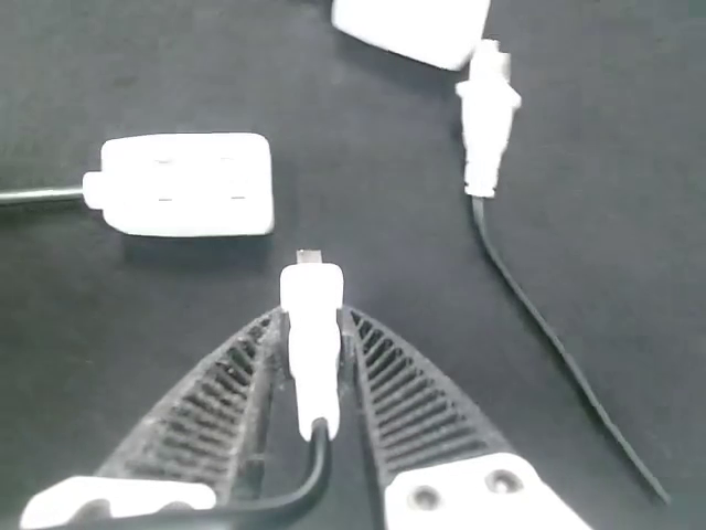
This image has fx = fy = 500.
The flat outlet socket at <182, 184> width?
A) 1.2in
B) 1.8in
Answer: A)
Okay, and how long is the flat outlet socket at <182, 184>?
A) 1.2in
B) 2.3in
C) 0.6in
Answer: B)
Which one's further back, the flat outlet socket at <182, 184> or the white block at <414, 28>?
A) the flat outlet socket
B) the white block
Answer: B)
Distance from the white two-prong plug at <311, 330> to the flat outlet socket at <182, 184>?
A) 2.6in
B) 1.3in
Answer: A)
